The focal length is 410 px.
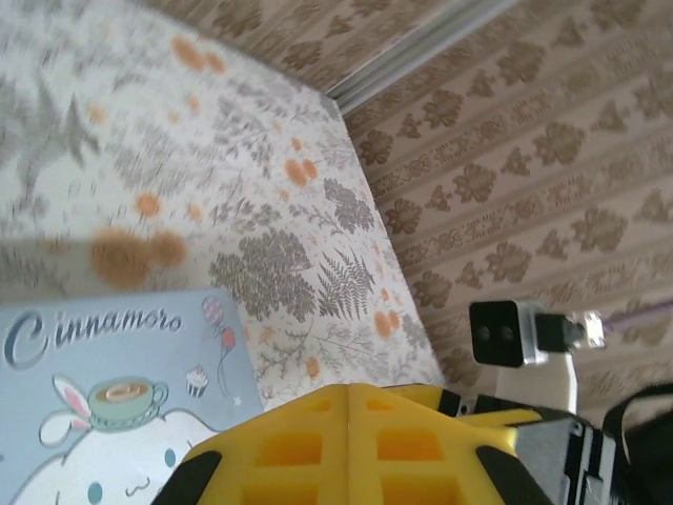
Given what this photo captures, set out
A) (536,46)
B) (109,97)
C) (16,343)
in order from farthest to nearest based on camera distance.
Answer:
(536,46) → (109,97) → (16,343)

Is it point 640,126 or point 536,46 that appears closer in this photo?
point 640,126

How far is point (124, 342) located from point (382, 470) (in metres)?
0.178

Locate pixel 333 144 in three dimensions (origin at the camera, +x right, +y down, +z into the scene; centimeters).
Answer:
(-1.0, -17.6, 66.5)

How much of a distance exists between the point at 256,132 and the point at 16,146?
10.57 inches

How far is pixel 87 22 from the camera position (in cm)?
34.8

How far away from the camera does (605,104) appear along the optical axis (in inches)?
22.79

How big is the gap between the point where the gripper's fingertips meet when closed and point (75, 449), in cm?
13.9

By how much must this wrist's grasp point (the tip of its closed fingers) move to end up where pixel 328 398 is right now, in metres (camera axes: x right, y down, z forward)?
(-0.004, -0.005, -0.011)

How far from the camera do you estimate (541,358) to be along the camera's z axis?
233mm

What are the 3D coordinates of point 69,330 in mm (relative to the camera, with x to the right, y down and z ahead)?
(-120, 34, 180)

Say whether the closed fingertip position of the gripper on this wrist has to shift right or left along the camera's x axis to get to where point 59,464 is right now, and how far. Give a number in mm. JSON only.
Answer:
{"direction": "left", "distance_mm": 112}

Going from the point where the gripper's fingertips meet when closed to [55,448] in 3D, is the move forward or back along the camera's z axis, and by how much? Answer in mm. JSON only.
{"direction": "forward", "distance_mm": 67}

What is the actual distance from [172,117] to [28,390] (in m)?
0.297

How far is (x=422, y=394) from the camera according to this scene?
0.252m

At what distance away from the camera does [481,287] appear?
677 millimetres

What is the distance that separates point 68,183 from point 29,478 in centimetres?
20.1

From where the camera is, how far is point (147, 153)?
350 millimetres

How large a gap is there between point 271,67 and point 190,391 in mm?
571

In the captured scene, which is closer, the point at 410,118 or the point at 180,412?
the point at 180,412

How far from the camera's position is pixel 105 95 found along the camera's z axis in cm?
33.6

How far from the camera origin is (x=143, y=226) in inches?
12.57

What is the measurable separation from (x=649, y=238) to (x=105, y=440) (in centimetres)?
66.3

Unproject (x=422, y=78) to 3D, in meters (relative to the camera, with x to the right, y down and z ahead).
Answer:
(0.144, -0.306, 0.713)

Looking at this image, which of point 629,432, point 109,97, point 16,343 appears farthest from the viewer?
point 109,97

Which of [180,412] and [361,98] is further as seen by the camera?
[361,98]

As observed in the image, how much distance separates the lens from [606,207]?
1.916 ft
